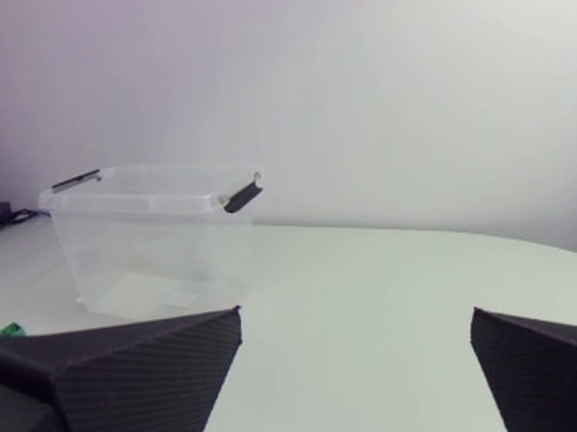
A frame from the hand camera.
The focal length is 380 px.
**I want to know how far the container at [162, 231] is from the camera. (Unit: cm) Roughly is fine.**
Approx. 39 cm

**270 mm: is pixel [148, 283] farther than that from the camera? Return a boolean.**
True

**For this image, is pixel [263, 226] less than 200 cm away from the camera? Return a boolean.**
True

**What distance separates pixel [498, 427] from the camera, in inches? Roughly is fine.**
Approx. 10 in

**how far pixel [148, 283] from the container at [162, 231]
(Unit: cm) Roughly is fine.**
Approx. 8 cm

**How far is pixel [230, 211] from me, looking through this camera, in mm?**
Approx. 401 mm

